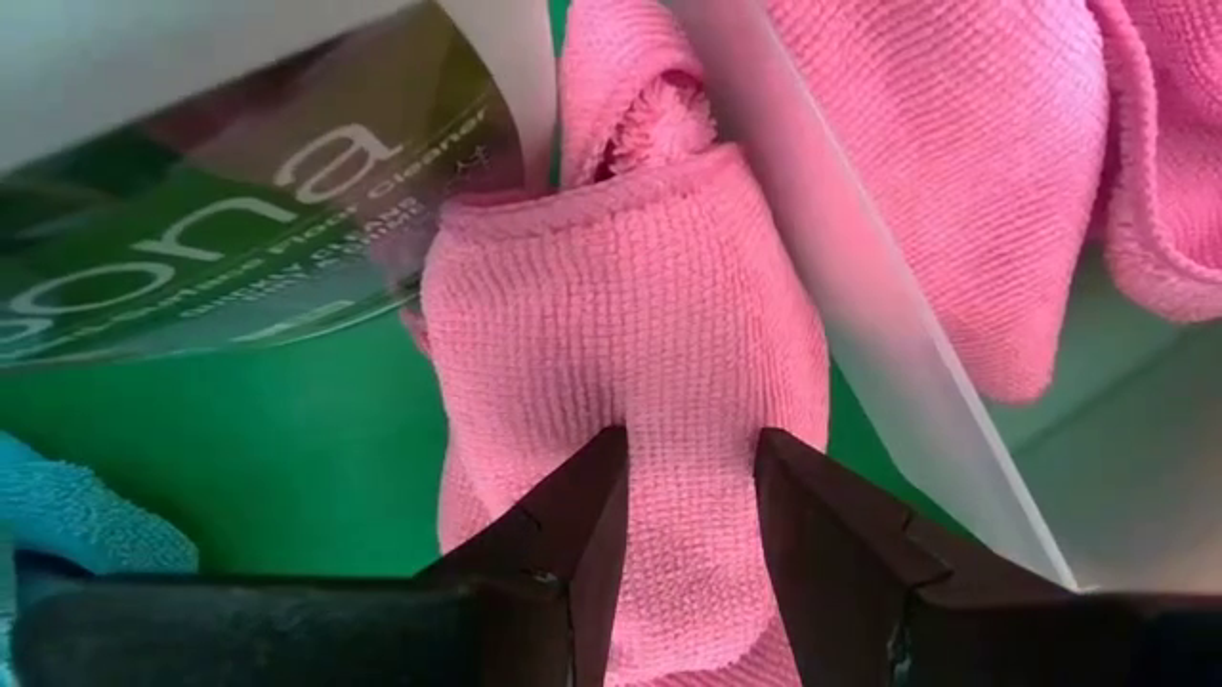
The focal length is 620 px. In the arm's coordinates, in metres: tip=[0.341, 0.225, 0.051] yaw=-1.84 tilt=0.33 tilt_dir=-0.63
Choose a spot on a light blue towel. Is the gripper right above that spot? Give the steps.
Light blue towel: pixel (79, 533)
Spot straight below the gripper: (673, 457)
Offset right in the picture ≈ -0.125 m
Offset up in the picture ≈ -0.022 m
Picture right, in the arm's axes = (cos(yaw), sin(yaw)) = (cos(-1.84), sin(-1.84)) = (-0.266, -0.964)
Picture up, in the arm's axes = (-sin(yaw), cos(yaw)) = (0.964, -0.266)
Move = offset right × picture right + offset up × picture up = -0.125 × (-0.266, -0.964) + (-0.022) × (0.964, -0.266) = (0.012, 0.126) m
Goal = tip + move = (0.341, 0.225) + (0.012, 0.126) = (0.353, 0.351) m
Length of the move = √(0.012² + 0.126²) = 0.127 m
Lined up (within 0.02 m)? 0.127 ≥ 0.02, so no
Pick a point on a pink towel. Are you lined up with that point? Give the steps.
Pink towel: pixel (617, 306)
Spot straight below the gripper: (673, 457)
Offset right in the picture ≈ -0.011 m
Offset up in the picture ≈ 0.026 m
Picture right, in the arm's axes = (cos(yaw), sin(yaw)) = (cos(-1.84), sin(-1.84)) = (-0.266, -0.964)
Picture up, in the arm's axes = (-sin(yaw), cos(yaw)) = (0.964, -0.266)
Move = offset right × picture right + offset up × picture up = -0.011 × (-0.266, -0.964) + 0.026 × (0.964, -0.266) = (0.028, 0.004) m
Goal = tip + move = (0.341, 0.225) + (0.028, 0.004) = (0.369, 0.229) m
Length of the move = √(0.028² + 0.004²) = 0.028 m
Lined up (within 0.02 m)? 0.028 ≥ 0.02, so no
